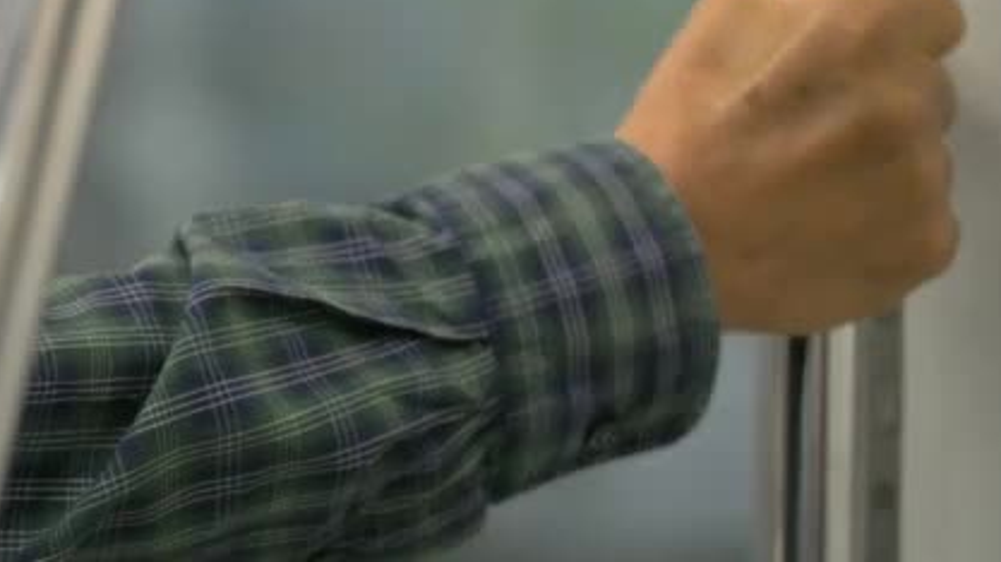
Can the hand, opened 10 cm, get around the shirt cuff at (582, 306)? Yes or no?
Yes.
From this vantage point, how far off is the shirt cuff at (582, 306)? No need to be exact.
I'd say 65 cm.
